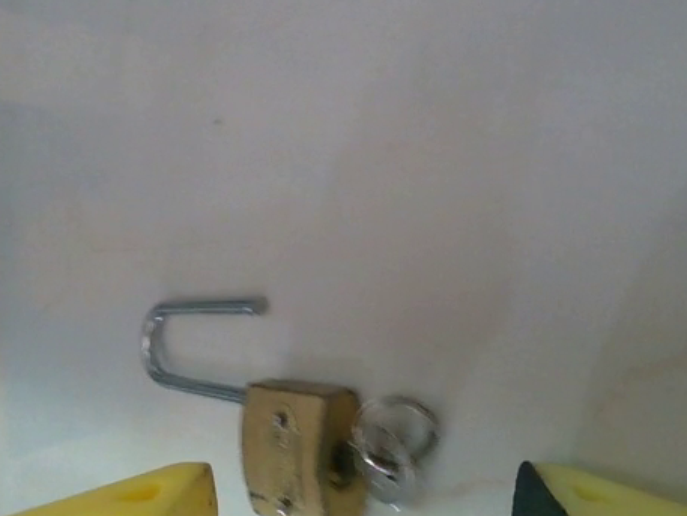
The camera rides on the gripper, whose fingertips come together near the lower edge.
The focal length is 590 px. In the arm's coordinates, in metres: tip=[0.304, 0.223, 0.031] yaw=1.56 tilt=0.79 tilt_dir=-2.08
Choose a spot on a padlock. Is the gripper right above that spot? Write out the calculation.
Padlock: at (302, 456)
Where the gripper would land: (441, 455)
Gap right in the image ≈ -0.024 m
Gap up in the image ≈ -0.003 m
Image right, in the arm's axes = (cos(yaw), sin(yaw)) = (cos(1.56), sin(1.56)) = (0.011, 1.000)
Image up, in the arm's axes = (-sin(yaw), cos(yaw)) = (-1.000, 0.011)
Move = gap right × image right + gap up × image up = -0.024 × (0.011, 1.000) + (-0.003) × (-1.000, 0.011) = (0.003, -0.024) m
New position = tip + move = (0.304, 0.223) + (0.003, -0.024) = (0.307, 0.199) m
Length of the move = √(0.003² + (-0.024)²) = 0.024 m
Lined up (within 0.02 m)? 0.024 ≥ 0.02, so no
